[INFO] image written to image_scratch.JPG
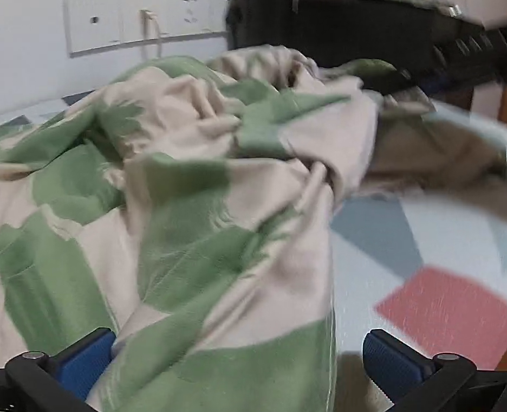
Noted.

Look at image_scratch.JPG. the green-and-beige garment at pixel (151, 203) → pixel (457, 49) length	25 centimeters
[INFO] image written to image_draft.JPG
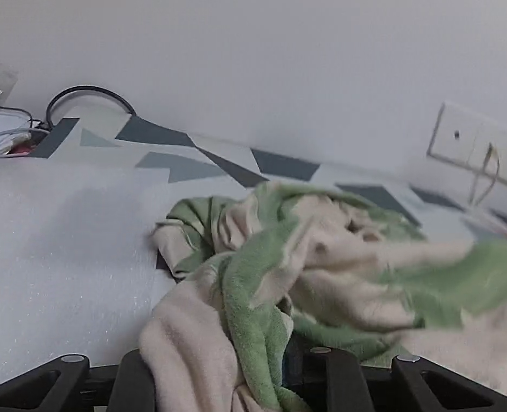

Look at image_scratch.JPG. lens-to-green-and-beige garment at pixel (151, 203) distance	30 centimeters
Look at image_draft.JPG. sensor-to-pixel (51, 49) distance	51 centimeters
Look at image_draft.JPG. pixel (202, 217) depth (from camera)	27 centimeters
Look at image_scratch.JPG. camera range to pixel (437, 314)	18 centimeters
